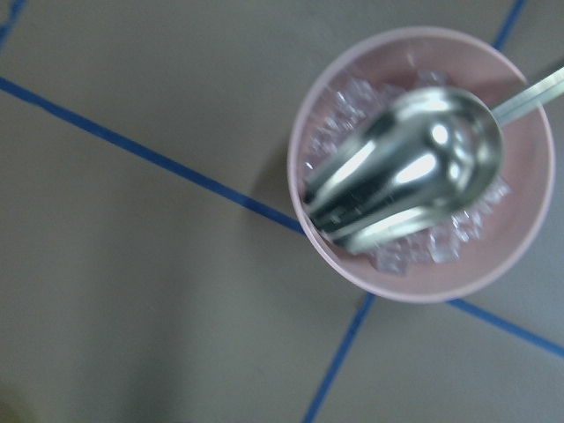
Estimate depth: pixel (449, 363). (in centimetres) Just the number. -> 40.2
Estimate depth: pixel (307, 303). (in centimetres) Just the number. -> 38.1
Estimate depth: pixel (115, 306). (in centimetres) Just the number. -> 36.0
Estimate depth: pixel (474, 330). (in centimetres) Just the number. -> 40.4
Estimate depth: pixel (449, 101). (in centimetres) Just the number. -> 29.7
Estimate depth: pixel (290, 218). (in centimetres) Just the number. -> 37.5
